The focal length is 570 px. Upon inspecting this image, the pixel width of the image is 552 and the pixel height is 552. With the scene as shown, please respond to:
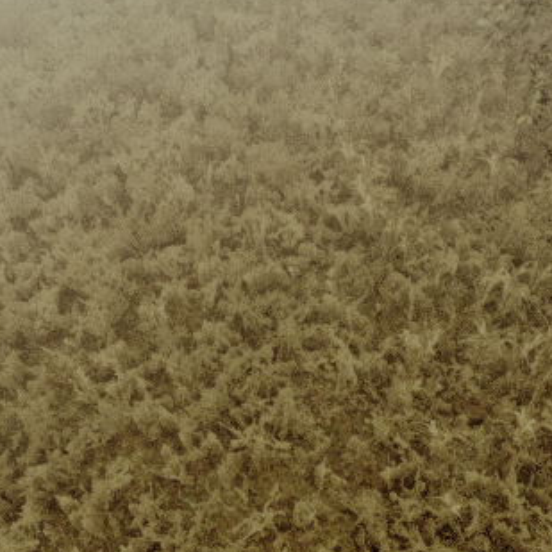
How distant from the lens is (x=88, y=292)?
20.2 ft

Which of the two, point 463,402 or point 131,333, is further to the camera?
point 131,333

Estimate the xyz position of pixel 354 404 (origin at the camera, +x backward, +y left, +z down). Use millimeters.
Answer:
(-5110, -643, 1104)

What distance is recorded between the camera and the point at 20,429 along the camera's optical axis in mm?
5399

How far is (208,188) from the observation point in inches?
288

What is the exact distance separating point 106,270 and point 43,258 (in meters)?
0.83

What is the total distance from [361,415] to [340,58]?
5265mm

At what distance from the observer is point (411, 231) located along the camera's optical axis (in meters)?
5.87

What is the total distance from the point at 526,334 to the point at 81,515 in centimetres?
427

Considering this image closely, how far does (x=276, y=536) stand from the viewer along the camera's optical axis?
5.06 metres

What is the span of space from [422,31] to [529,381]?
5149mm

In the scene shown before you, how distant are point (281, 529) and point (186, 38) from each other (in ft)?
23.0

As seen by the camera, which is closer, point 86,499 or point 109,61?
point 86,499

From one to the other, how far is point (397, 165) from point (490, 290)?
2.09 m

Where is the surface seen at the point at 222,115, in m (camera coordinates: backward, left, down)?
(-7.95, 0.79, -2.27)

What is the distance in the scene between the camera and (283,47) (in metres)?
8.67

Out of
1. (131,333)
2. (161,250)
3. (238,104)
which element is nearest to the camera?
(131,333)

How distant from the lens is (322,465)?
16.7 feet

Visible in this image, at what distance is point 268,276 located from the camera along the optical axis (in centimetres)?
641

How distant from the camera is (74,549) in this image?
16.0 ft

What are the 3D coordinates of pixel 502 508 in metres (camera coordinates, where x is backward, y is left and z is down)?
(-5.08, -1.83, 1.91)

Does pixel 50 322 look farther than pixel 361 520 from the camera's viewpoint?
Yes

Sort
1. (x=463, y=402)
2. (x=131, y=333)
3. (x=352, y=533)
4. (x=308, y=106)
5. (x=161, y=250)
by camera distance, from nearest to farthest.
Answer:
(x=352, y=533) → (x=463, y=402) → (x=131, y=333) → (x=161, y=250) → (x=308, y=106)
